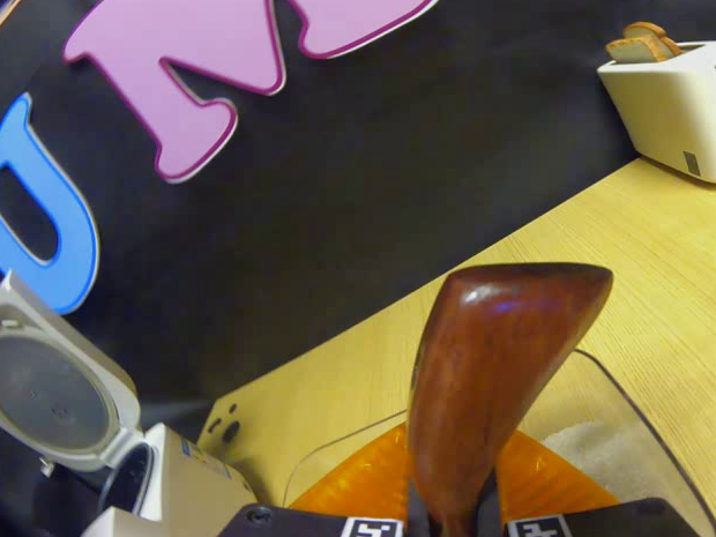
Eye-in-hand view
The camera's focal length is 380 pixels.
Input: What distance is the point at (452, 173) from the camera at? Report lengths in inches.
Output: 15.9in
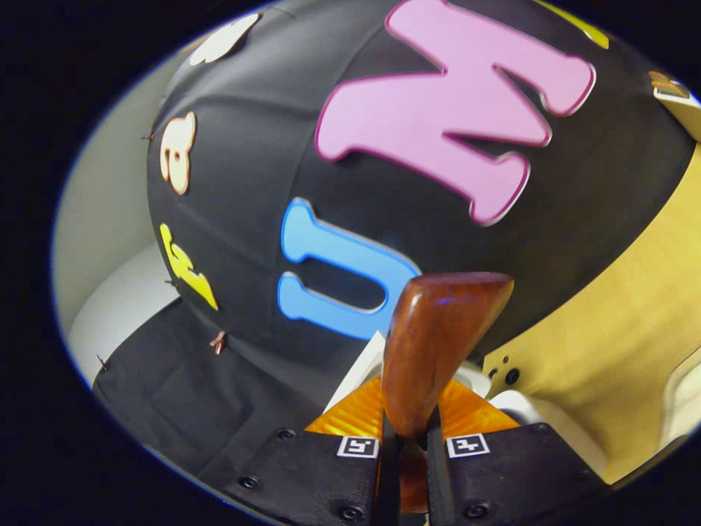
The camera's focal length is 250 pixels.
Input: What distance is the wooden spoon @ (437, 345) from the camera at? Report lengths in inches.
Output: 2.5in
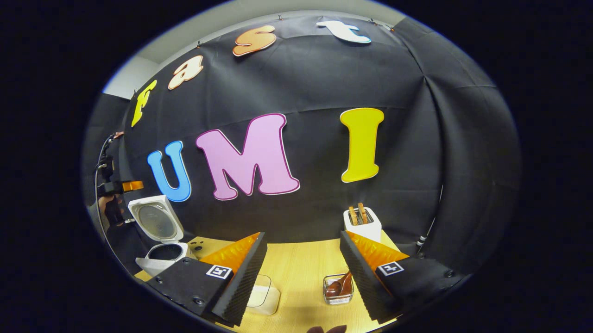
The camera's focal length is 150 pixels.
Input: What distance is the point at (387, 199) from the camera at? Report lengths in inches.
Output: 21.1in
